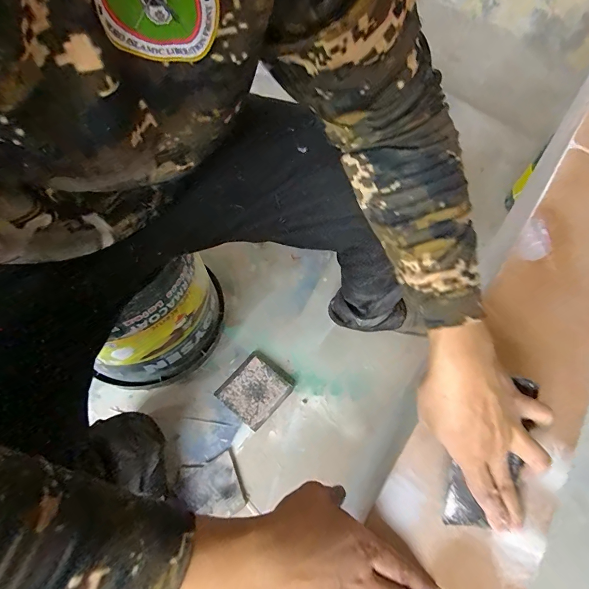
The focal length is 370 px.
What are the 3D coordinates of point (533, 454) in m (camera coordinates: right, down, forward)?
(0.208, 0.139, 0.308)

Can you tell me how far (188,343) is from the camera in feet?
2.289

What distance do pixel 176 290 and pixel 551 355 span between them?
0.510 meters

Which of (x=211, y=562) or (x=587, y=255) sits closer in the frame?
(x=211, y=562)

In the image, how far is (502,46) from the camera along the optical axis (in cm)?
153.6

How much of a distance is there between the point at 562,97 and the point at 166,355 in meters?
1.819

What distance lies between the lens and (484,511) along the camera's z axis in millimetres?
324

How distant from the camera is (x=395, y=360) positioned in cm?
80.9

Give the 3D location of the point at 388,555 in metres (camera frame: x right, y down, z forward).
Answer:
(0.080, 0.221, 0.311)

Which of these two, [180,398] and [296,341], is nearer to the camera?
[180,398]

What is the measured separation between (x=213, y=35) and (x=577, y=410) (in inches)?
18.14

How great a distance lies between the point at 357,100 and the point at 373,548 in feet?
1.180

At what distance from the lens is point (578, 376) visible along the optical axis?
0.374m

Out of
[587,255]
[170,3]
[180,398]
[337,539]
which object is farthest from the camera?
[180,398]

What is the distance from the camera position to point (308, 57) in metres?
0.246

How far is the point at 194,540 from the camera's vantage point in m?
0.250

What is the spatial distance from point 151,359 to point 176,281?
0.579 feet

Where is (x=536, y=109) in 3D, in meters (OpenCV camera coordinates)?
(1.066, -0.814, 1.532)

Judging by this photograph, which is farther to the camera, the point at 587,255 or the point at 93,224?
the point at 587,255

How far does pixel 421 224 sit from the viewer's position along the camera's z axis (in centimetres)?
30.6

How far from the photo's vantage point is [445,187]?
303 millimetres

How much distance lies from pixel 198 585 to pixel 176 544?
0.028 meters

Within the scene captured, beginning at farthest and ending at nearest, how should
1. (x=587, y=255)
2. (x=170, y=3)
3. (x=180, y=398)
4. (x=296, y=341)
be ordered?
(x=296, y=341) > (x=180, y=398) > (x=587, y=255) > (x=170, y=3)
